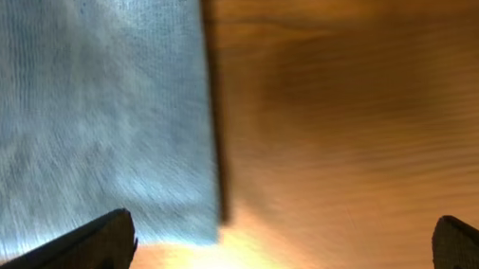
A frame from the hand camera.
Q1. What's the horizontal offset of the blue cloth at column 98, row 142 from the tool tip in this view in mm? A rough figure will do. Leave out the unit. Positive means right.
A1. -100

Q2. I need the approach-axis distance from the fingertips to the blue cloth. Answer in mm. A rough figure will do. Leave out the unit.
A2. 74

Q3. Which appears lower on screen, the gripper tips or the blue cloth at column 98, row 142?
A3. the gripper tips

